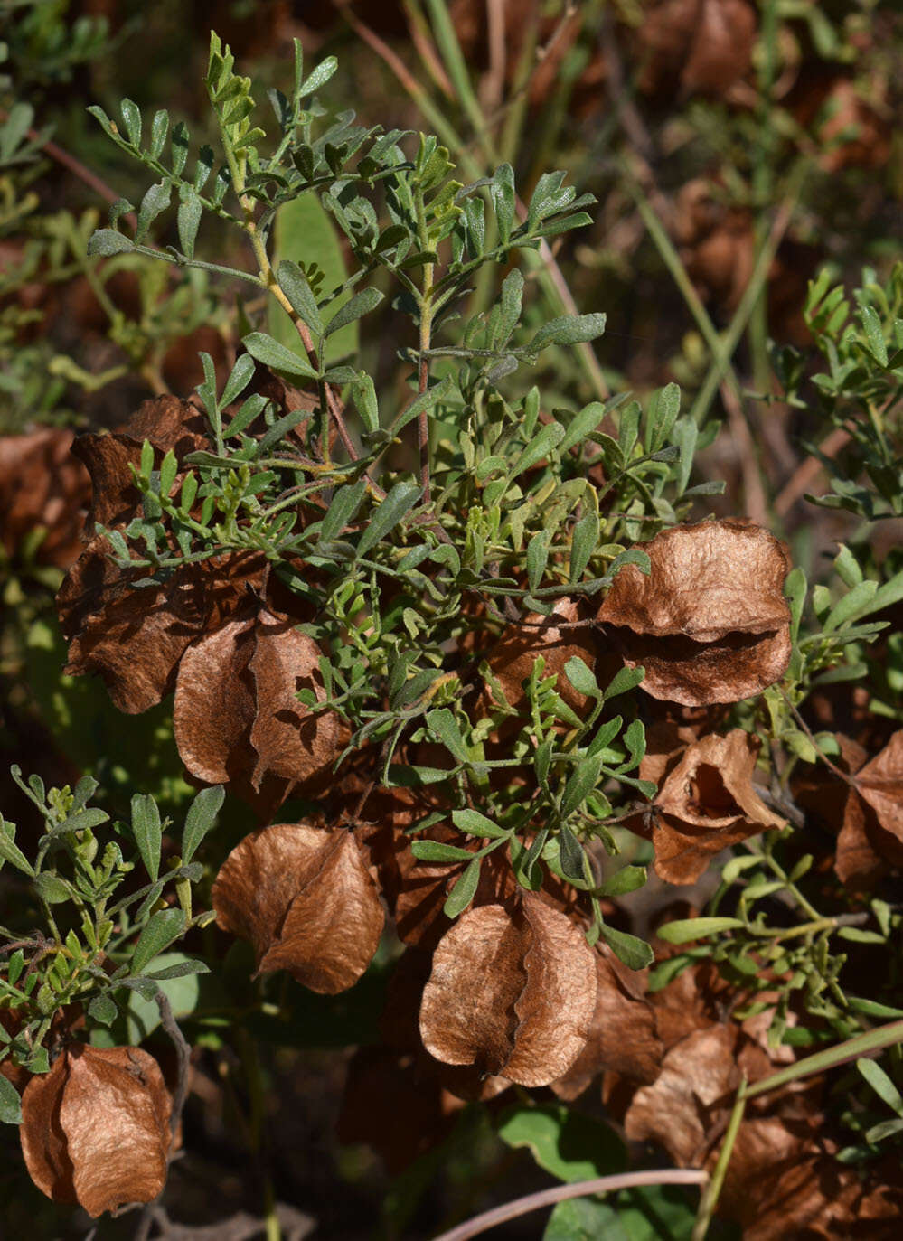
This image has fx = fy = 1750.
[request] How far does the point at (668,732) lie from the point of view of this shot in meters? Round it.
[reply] 0.20
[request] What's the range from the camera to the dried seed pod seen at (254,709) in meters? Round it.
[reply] 0.19
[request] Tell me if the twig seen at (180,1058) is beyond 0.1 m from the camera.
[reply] Yes
